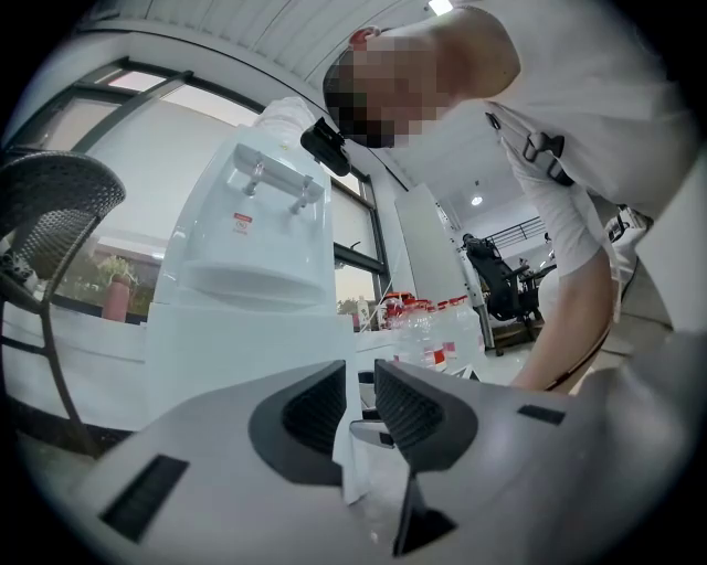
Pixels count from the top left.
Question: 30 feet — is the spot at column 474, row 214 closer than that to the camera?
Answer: Yes

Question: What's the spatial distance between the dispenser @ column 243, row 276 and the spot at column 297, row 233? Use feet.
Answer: Approximately 0.6 feet

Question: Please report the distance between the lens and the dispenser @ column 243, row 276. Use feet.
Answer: Approximately 0.6 feet

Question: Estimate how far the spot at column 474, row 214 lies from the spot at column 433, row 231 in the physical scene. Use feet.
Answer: Approximately 16.1 feet

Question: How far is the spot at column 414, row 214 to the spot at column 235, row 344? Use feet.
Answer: Approximately 5.9 feet

